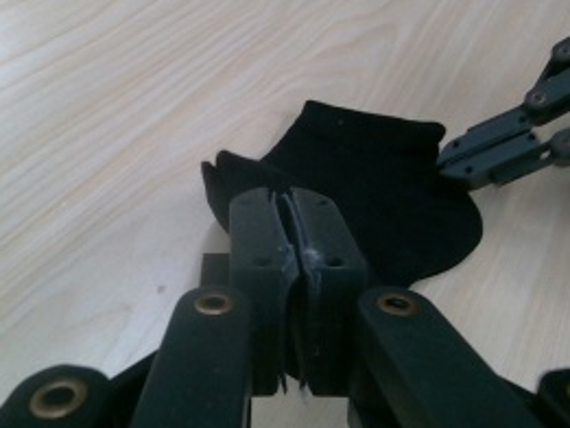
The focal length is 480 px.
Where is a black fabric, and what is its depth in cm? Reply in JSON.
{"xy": [357, 156], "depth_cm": 23.3}
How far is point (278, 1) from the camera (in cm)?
29.5
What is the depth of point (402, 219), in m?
0.22
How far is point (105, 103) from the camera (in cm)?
23.1
